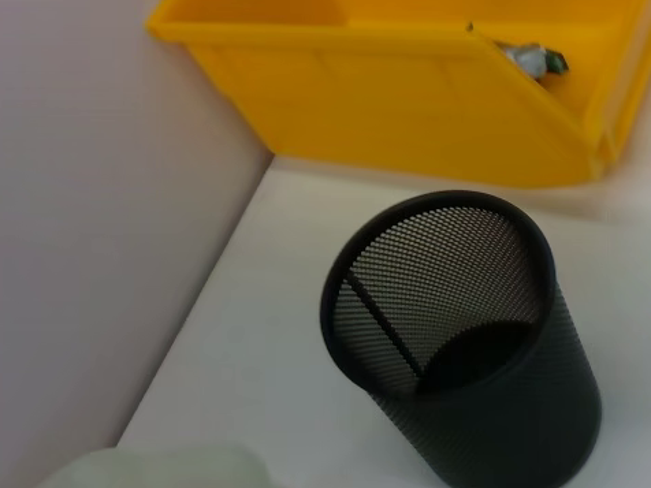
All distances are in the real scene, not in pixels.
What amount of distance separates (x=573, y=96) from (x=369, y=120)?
0.111m

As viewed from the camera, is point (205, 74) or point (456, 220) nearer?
point (456, 220)

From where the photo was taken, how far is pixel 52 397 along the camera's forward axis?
0.398m

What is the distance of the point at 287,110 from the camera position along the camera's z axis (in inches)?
17.32

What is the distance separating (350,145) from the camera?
449 mm

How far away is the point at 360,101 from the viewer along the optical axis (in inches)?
15.74

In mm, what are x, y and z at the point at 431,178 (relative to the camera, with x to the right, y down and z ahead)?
(57, -35, 444)

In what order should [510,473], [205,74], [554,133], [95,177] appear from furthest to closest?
[205,74]
[95,177]
[554,133]
[510,473]

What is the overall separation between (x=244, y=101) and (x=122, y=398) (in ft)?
0.557

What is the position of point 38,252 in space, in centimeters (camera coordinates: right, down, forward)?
(-12.8, 0.4, 37.9)

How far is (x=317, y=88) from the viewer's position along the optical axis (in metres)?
0.405

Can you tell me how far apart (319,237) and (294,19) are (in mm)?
134

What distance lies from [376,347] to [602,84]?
0.149 meters

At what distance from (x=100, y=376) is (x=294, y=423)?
0.336 ft

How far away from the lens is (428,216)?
1.025ft

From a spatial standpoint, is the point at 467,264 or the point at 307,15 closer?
the point at 467,264

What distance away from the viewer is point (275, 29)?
0.375m

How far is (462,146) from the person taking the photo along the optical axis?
1.308 ft

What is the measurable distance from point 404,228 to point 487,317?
7.7cm

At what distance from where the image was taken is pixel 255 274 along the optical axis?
460mm

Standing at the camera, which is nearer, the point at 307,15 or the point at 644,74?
the point at 644,74

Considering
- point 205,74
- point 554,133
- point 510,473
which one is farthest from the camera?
point 205,74

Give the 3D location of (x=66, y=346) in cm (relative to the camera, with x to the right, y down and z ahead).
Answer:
(-12.3, 4.9, 40.1)
